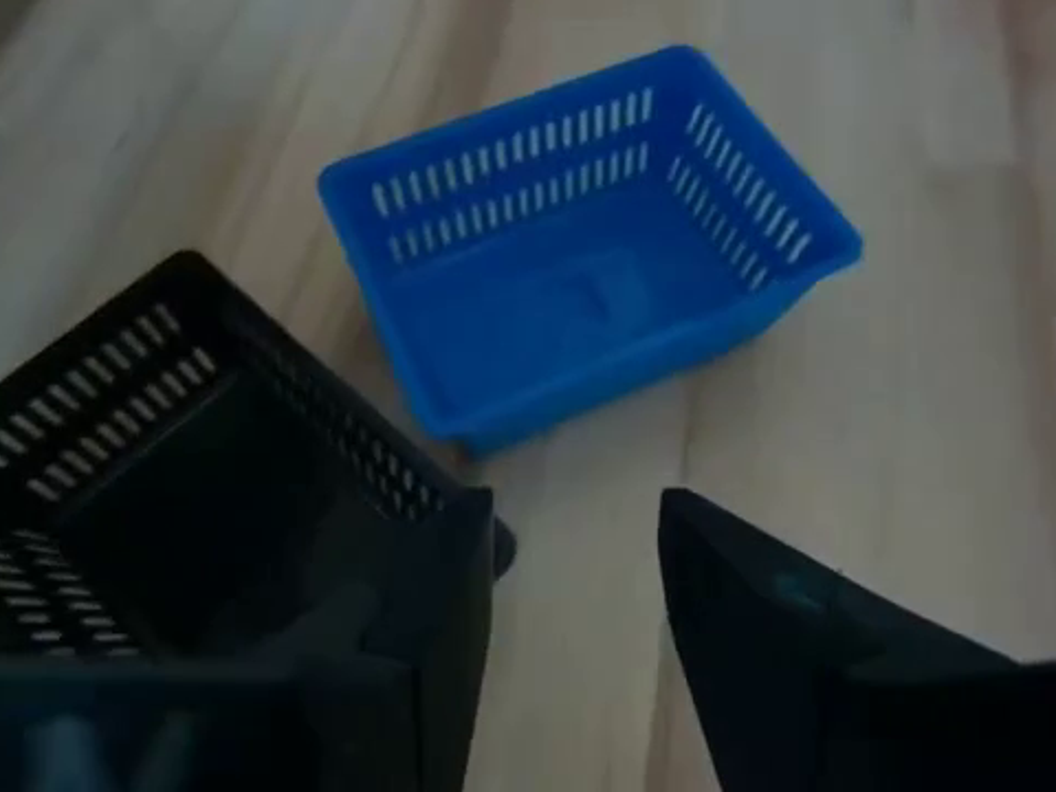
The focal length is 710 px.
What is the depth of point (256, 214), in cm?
31.4
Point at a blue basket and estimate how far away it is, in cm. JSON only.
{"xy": [588, 232], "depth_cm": 30.4}
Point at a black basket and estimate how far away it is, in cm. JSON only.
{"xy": [172, 482], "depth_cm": 25.8}
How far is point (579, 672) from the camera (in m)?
0.229
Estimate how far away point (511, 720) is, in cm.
22.3
